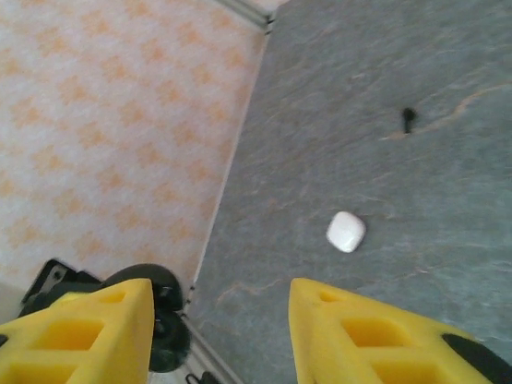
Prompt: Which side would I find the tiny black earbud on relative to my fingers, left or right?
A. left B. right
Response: B

